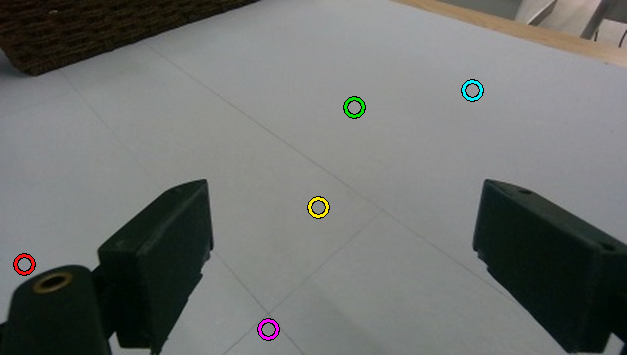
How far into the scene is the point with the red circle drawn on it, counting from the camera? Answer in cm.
Estimated at 18.6cm.
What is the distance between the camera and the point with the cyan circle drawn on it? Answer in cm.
Maybe 29.1cm.
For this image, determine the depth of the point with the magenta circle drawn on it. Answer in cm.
It's about 15.8cm away.
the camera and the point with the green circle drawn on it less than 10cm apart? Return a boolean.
false
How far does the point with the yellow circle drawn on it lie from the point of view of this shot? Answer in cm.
I'd estimate 20.8cm.
